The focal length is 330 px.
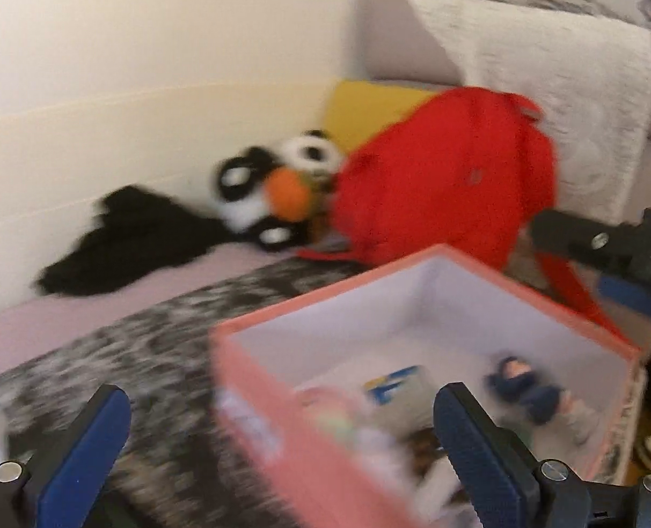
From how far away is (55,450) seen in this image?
0.187 ft

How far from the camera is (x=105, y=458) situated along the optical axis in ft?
0.241

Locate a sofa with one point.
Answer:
[554,71]

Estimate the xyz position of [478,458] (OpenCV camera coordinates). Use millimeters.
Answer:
(45, 53, 79)

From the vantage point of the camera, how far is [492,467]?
72 millimetres

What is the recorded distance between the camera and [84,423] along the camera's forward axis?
0.070 m

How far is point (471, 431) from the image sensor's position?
0.085 meters

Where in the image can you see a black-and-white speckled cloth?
(135, 365)

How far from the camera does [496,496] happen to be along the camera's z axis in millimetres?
67

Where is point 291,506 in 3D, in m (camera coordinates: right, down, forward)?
(-0.022, 0.212, 0.247)

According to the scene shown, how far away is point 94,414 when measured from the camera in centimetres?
7.5

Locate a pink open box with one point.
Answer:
(338, 451)

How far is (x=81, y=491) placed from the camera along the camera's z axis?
58mm
